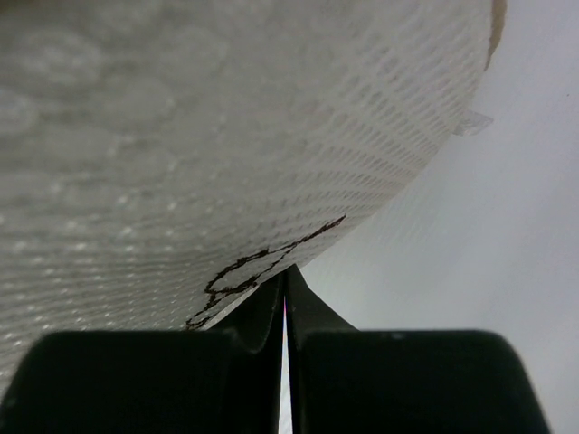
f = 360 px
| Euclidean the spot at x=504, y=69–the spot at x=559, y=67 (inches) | 1.1 |
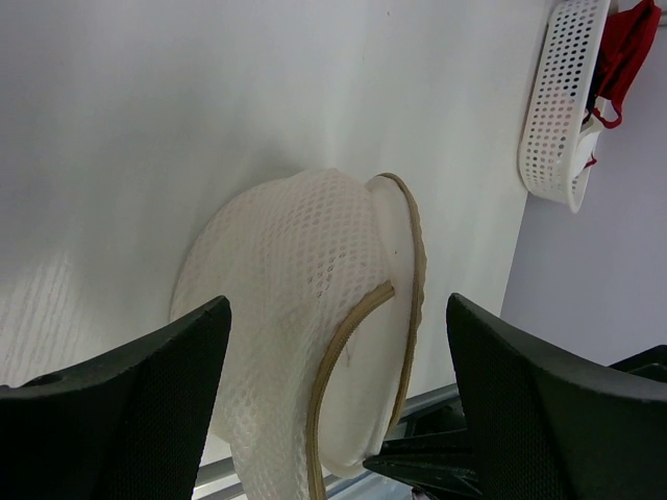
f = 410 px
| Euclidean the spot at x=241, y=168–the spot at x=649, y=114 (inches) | 32.9 |
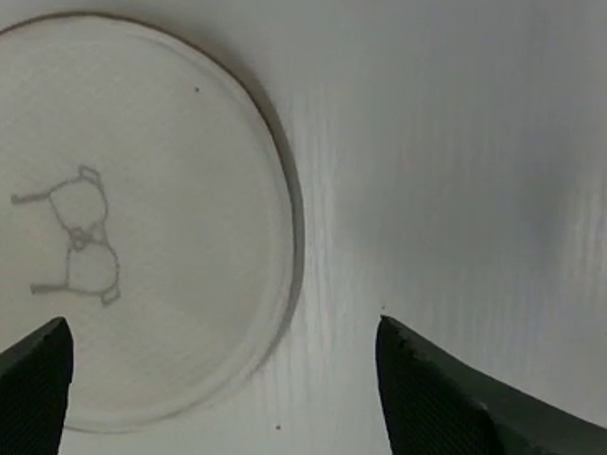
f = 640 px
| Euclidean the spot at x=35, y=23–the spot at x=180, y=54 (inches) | 2.2 |
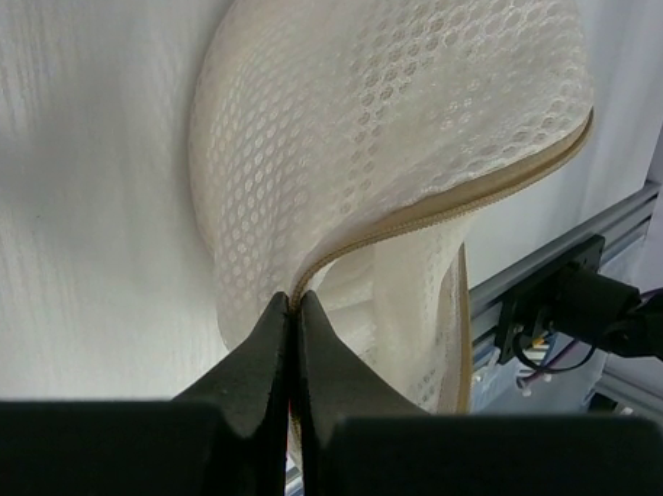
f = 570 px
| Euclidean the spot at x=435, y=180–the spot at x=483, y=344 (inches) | 14.2 |
